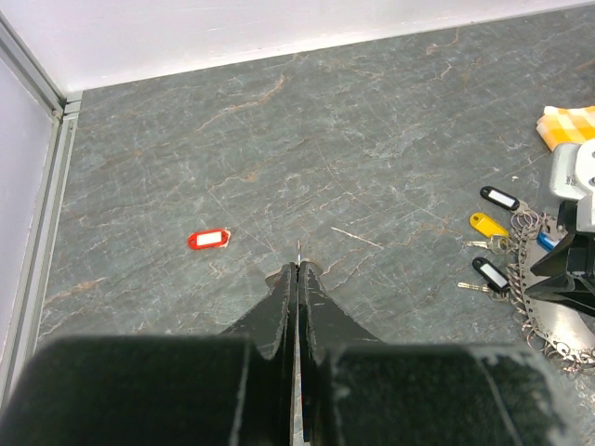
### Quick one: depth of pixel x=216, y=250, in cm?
44.1 cm

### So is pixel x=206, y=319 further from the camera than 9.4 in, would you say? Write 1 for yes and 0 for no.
1

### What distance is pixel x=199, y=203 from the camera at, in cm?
47.9 cm

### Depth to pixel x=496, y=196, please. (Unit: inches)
18.0 in

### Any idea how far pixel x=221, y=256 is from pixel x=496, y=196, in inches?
13.8 in

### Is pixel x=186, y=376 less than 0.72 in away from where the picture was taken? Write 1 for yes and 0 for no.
0

